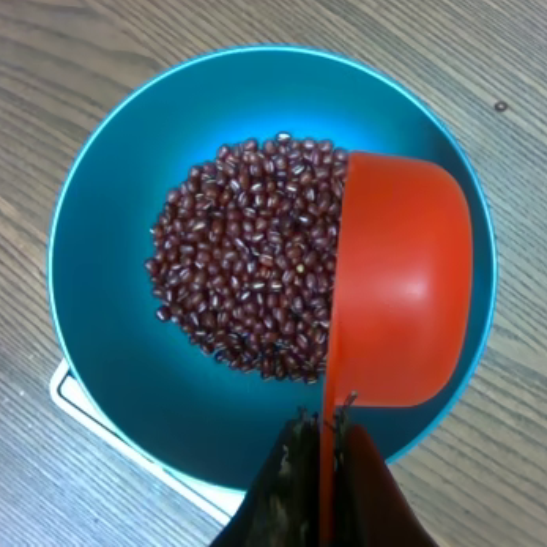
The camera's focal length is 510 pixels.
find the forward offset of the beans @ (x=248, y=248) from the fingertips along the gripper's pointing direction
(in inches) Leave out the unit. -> 5.7
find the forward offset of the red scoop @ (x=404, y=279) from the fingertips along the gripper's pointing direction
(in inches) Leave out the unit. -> 0.8
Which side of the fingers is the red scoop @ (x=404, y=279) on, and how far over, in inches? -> right: 0.5
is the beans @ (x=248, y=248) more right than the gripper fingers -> no
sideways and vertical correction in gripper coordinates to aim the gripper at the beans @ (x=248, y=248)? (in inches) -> left: 1.7 / down: 0.9
